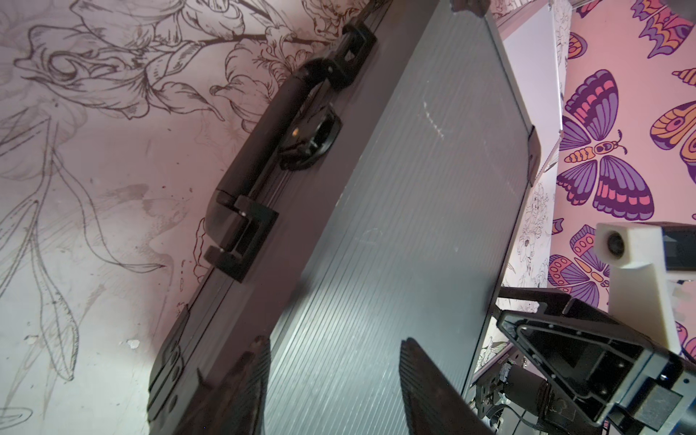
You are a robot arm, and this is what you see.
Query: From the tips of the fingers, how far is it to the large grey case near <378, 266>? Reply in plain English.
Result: Straight-line range from the fingertips to the large grey case: 4.7 cm.
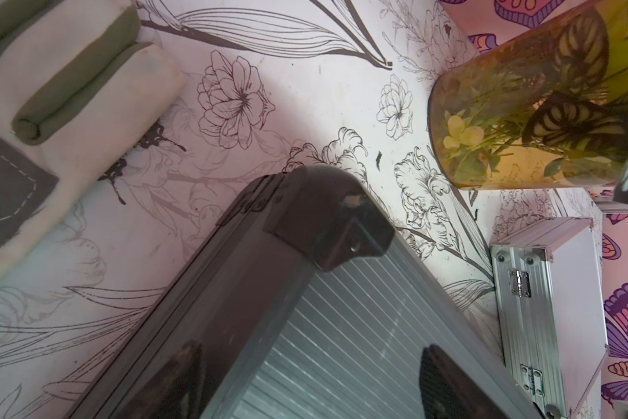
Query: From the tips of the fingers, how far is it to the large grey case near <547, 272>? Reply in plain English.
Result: Straight-line range from the fingertips to the large grey case near <547, 272>: 38.2 cm.
